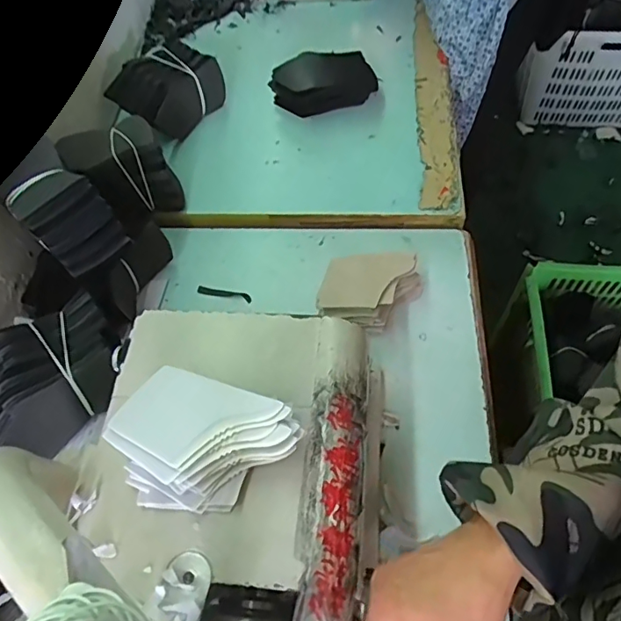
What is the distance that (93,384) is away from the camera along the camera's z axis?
1.587ft

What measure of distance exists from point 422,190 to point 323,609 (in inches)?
21.32

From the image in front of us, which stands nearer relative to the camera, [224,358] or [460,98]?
[224,358]

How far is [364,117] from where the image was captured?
80.1 centimetres

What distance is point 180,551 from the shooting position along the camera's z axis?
379 mm

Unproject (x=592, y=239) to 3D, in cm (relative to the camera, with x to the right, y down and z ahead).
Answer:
(90.7, -22.9, 165.2)

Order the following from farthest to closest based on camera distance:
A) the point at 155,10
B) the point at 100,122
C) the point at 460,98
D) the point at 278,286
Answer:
the point at 155,10, the point at 460,98, the point at 100,122, the point at 278,286

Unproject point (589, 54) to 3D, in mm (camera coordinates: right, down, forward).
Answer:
(924, -846, 1698)

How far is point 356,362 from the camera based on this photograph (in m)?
0.46

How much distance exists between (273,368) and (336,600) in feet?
0.59

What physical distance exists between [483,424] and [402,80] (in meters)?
0.58

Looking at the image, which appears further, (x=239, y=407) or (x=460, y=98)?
(x=460, y=98)

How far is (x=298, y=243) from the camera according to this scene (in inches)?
27.69

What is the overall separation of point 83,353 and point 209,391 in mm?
167

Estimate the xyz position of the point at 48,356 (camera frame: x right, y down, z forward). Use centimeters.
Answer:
(-25.1, 4.4, 49.3)

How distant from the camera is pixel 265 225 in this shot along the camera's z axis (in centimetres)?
72.5

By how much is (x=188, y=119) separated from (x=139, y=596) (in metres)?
0.68

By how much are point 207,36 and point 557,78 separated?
1352 mm

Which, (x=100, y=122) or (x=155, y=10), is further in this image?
(x=155, y=10)

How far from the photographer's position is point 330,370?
1.457 feet

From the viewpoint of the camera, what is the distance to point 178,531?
1.268 feet

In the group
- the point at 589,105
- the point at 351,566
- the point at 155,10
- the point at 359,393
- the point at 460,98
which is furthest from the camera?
the point at 589,105

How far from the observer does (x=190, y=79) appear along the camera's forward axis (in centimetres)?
79.0
